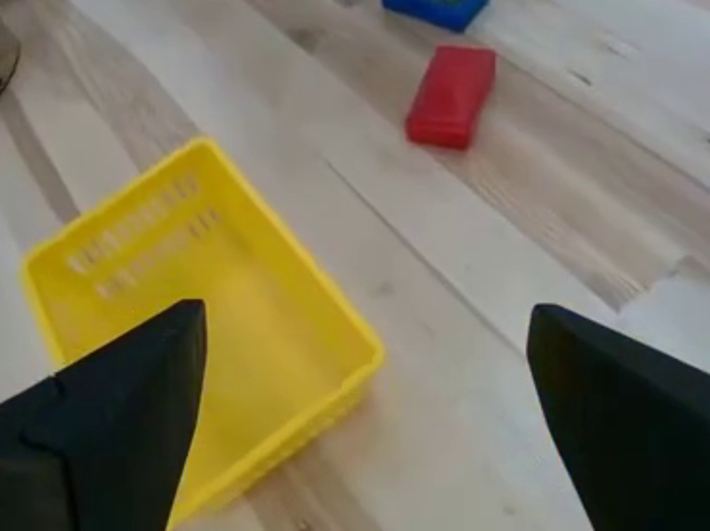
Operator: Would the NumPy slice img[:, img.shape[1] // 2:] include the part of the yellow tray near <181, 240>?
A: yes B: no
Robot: B: no
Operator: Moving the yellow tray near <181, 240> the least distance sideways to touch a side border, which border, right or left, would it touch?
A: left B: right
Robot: A: left
